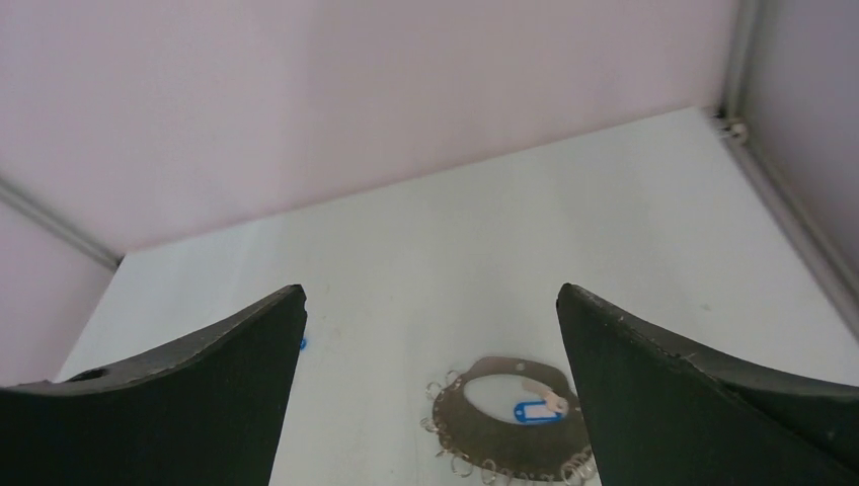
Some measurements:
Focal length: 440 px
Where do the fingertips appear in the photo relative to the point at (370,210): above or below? Below
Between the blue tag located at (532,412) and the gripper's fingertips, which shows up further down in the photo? The blue tag located at (532,412)
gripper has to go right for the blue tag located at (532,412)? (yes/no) Yes
